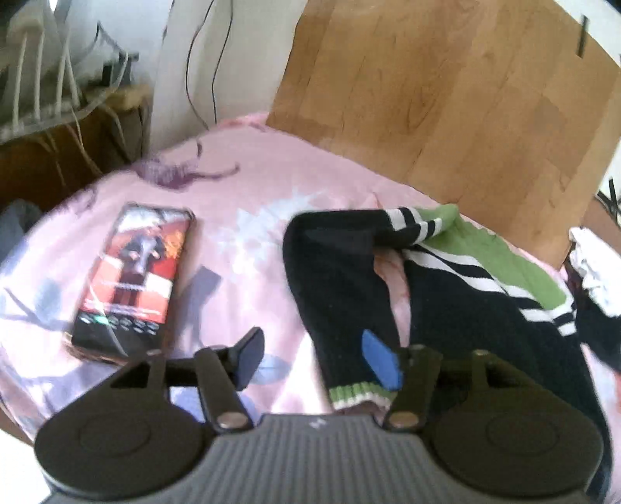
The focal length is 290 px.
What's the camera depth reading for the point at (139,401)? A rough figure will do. Depth: 2 inches.
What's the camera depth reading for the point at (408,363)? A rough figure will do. Depth: 4 inches.
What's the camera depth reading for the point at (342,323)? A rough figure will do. Depth: 8 inches.
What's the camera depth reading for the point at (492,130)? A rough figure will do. Depth: 18 inches.
